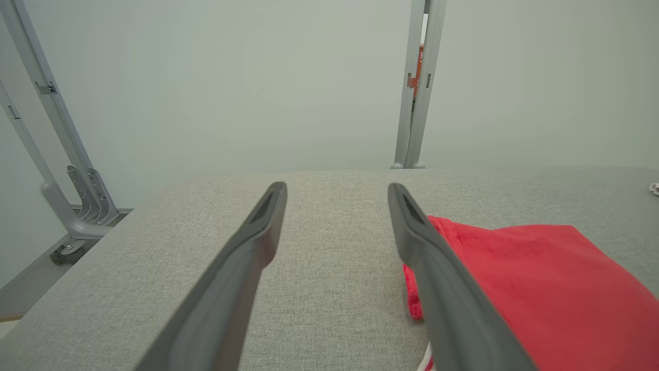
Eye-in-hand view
Looking through the camera, the point at 128,312 is about 22.4 centimeters away.
Looking through the camera, the point at 302,121 is about 72.0 centimeters away.
Looking through the camera, the point at 574,194 is about 37.6 centimeters away.
Looking through the camera, the point at 132,62 is about 64.1 centimeters away.
Looking through the camera, the point at 553,77 is about 65.1 centimeters away.
Looking through the camera, the point at 215,225 is about 32.7 centimeters away.
Looking through the camera, the point at 170,132 is about 73.6 centimeters away.
